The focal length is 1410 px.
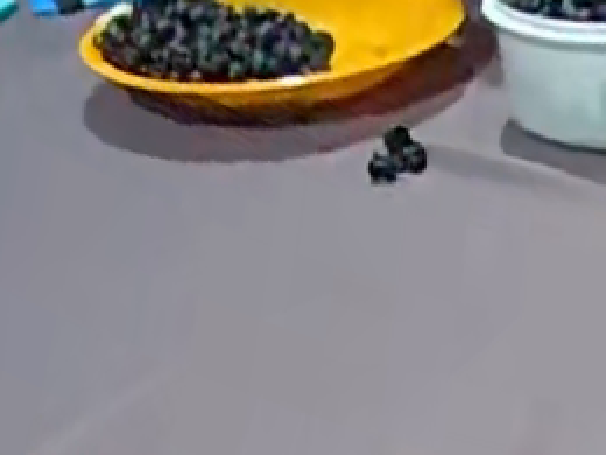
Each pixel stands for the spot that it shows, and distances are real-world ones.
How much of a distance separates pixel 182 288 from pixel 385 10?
329 mm

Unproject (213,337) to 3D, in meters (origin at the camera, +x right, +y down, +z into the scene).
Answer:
(-0.081, 0.099, 1.275)

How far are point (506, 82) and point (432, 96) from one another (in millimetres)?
48

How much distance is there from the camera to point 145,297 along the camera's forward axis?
126.5 cm

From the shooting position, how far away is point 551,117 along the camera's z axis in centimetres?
77.9

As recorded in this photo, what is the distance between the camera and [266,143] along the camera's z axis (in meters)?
0.86

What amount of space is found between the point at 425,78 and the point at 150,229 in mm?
442

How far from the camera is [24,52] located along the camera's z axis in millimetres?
1116

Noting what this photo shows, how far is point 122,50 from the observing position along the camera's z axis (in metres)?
0.89

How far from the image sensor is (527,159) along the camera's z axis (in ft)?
2.50

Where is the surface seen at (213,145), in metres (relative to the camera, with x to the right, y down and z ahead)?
(-0.055, -0.050, 0.871)

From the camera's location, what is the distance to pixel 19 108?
1138 millimetres

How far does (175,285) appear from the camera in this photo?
1246 mm

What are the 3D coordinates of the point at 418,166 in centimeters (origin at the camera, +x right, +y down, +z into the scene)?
(6.5, -3.4, 79.0)

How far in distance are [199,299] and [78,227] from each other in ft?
0.40

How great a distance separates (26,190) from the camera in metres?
1.21
